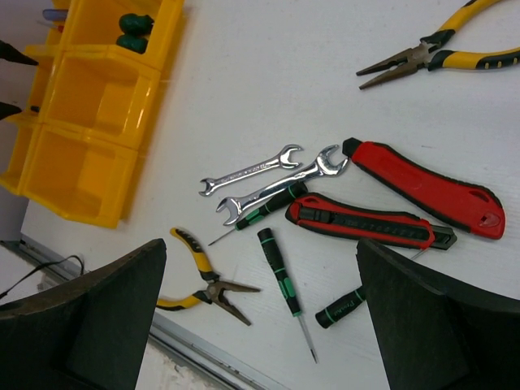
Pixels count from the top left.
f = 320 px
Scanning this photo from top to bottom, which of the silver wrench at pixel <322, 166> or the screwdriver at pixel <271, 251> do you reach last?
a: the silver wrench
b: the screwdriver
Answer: b
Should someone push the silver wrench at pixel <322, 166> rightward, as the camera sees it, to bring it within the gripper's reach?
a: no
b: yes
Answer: a
